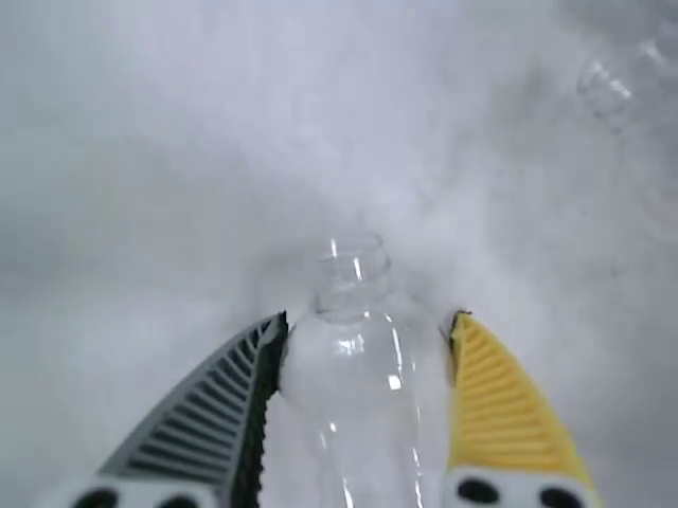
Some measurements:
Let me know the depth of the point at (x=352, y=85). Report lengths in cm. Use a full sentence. In this image, the depth of the point at (x=352, y=85) is roughly 11.4 cm.
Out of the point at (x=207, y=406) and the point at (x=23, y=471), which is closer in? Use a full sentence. Of the point at (x=207, y=406) and the point at (x=23, y=471), the shallower in depth is the point at (x=207, y=406).
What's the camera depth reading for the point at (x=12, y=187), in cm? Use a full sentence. Looking through the camera, the point at (x=12, y=187) is about 12.4 cm away.
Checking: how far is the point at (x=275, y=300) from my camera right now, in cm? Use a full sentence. The camera is separated from the point at (x=275, y=300) by 13.2 cm.
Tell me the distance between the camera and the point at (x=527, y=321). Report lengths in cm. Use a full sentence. In camera coordinates, the point at (x=527, y=321) has a depth of 13.3 cm.
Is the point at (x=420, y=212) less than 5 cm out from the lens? Nope.
